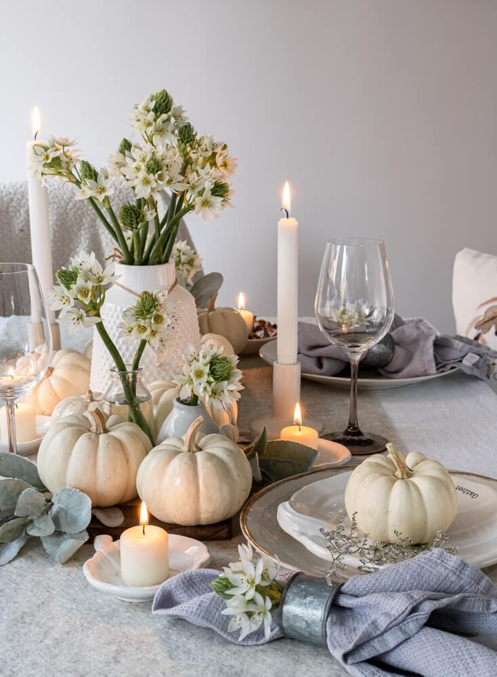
> Estimate, in the real 3D scene, the distance from the wooden tray seen at column 170, row 529 to the wine glass bowl seen at column 355, row 315.
a. 12.4 in
b. 7.0 in
a
> I need to know which of the hobnail textured vase seen at column 128, row 348 and the dried flower sprig is farther from the camera.
a. the hobnail textured vase
b. the dried flower sprig
a
> how about the ceramic plate seen at column 363, row 379, is it farther than 30 in from the camera
a. No
b. Yes
b
> Range to the point at column 78, row 581?
a. 40.7 in
b. 25.0 in
a
> Work out how far the point at column 419, row 539 is from the camera's viewpoint.
a. 40.5 in
b. 13.9 in
c. 28.3 in
d. 19.8 in
a
> What is the distance between the camera and the wine glass bowl seen at column 355, row 315?
a. 49.9 in
b. 96.3 in
a
> Can you tell how far the white pillar candle seen at column 40, row 226 is from the camera?
a. 81.9 in
b. 56.9 in
c. 39.6 in
b
